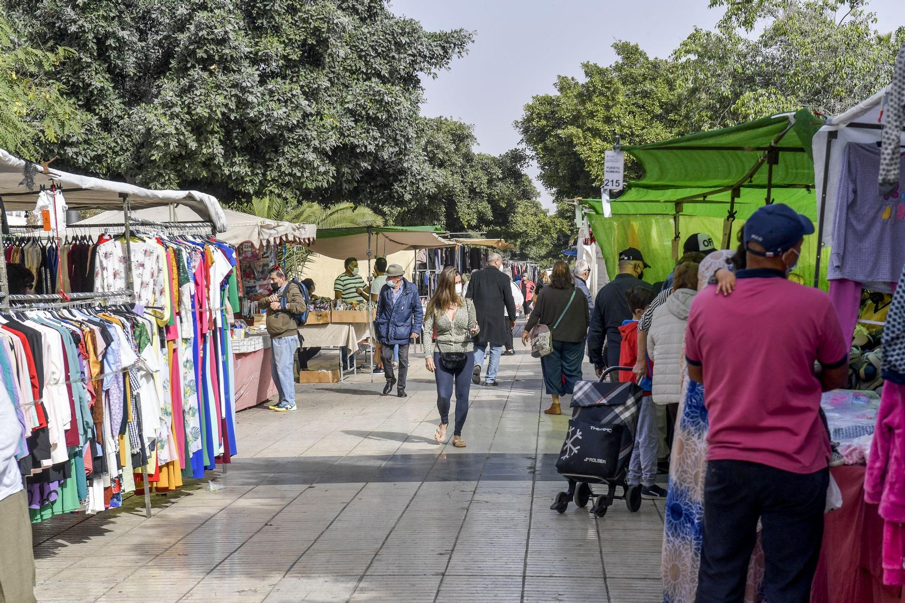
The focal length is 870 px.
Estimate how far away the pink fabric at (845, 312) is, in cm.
462.9
